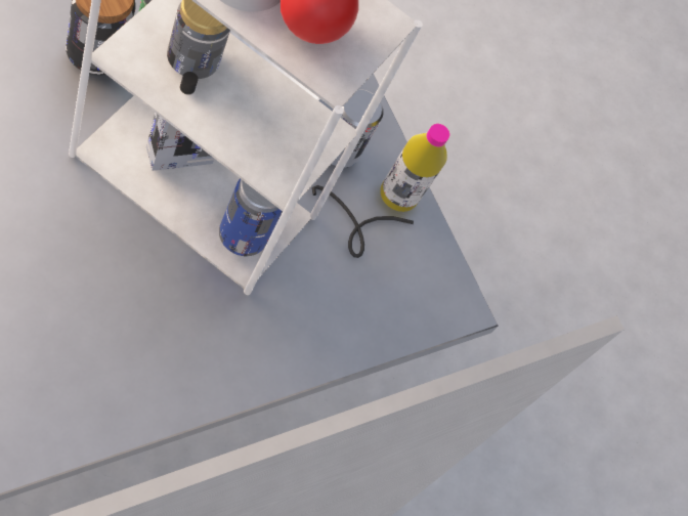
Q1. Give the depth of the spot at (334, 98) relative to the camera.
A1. The camera is 127 cm from the spot at (334, 98).

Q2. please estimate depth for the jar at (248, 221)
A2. It's roughly 160 cm from the lens.

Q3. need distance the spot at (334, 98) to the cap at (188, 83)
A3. It's about 28 cm.

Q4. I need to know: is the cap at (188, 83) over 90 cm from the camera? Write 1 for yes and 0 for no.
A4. 1

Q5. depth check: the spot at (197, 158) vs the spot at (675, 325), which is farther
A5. The spot at (675, 325), it's more distant.

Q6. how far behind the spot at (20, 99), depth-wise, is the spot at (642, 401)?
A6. Something like 91 cm.

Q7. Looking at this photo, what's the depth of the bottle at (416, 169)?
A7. 170 cm.

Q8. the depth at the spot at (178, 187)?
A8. It's roughly 171 cm from the lens.

